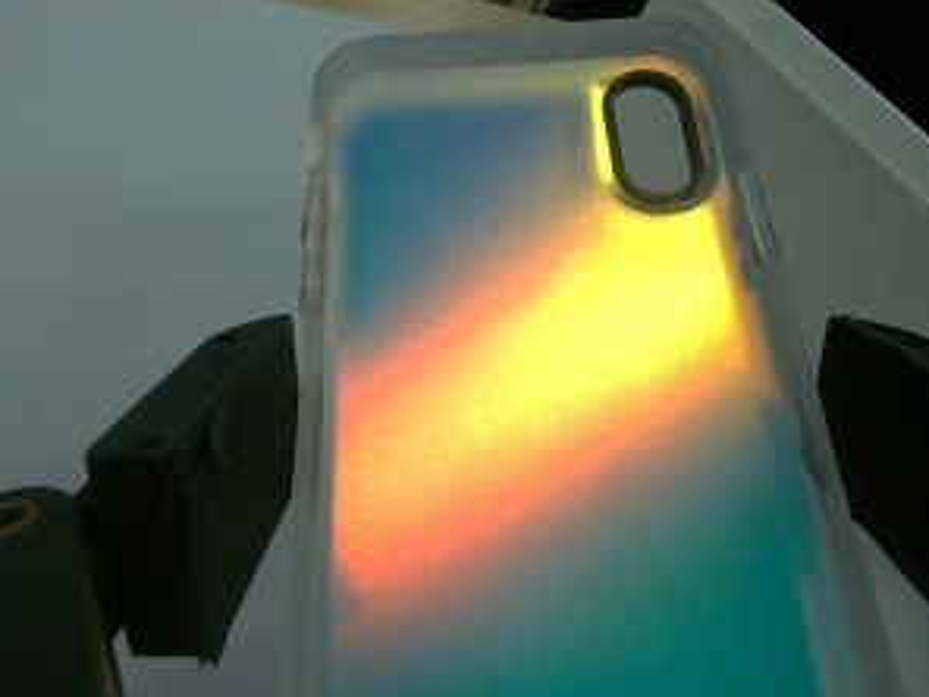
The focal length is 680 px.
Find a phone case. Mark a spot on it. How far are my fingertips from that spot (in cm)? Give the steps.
Where the fingertips would meet: at (547, 361), depth: about 11.2 cm
Phone case: at (566, 566), depth: about 7.5 cm
Ahead = object depth - fingertip depth = 7.5 - 11.2 = -3.7 cm
Right of the fingertips: about -0.1 cm
Down from the fingertips: about 2.2 cm
Distance = sqrt(ahead^2 + right^2 + down^2) = sqrt((-3.7)^2 + (-0.1)^2 + 2.2^2) = 4.3 cm
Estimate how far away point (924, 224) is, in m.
0.243
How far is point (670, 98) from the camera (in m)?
0.107
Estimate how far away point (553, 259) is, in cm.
9.4
